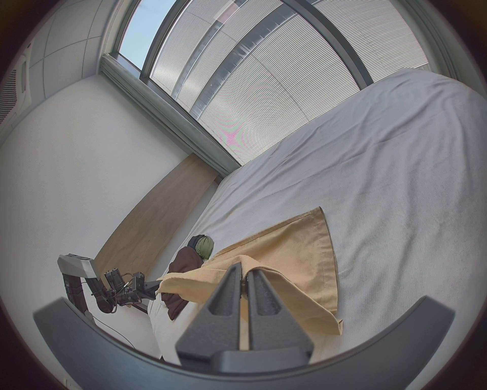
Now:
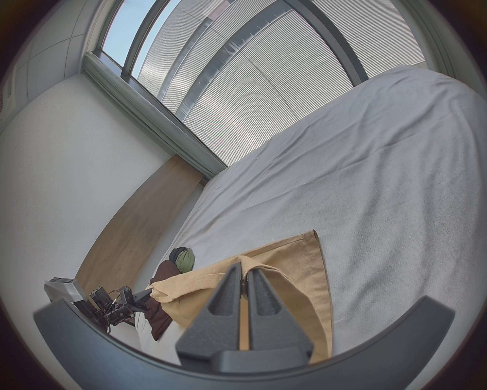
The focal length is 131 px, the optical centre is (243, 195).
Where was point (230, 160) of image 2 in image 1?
[243, 159]
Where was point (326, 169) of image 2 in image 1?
[330, 162]
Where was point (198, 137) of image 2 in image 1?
[214, 137]
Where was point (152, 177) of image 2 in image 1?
[171, 173]
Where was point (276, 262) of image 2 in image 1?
[290, 234]
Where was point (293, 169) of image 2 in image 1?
[304, 164]
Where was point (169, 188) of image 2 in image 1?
[186, 183]
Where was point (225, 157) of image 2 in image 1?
[239, 157]
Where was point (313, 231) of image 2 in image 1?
[319, 207]
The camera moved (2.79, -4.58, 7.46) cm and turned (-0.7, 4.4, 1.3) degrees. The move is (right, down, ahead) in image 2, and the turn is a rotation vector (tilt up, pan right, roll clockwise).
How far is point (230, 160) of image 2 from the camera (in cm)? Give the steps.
Match in image 1: (243, 159)
Lens distortion: small
With the camera's turn undone = (243, 159) rotated by (0.7, -4.4, -1.3) degrees = (232, 157)
Disparity in y = 157 − 160 = -3 px, too small to triangulate
Depth by eye ≈ 132.6 cm
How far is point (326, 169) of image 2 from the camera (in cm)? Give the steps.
Match in image 1: (330, 162)
Lens distortion: too large to triangulate
Depth by eye ≈ 31.9 cm
